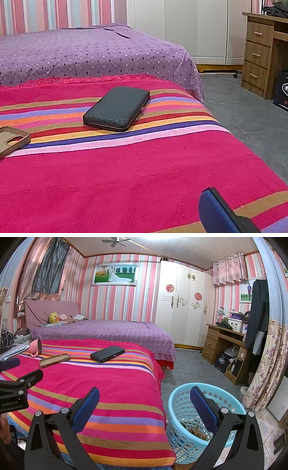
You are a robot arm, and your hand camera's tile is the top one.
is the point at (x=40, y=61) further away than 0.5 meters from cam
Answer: yes
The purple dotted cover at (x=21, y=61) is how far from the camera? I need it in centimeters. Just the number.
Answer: 105.4
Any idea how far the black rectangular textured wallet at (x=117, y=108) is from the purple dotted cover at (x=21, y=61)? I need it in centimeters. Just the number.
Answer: 83.8
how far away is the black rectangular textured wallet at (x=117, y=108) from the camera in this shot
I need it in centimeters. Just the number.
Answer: 44.0
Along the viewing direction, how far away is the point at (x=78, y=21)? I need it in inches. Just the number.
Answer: 111.8
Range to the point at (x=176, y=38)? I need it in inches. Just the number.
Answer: 104.0
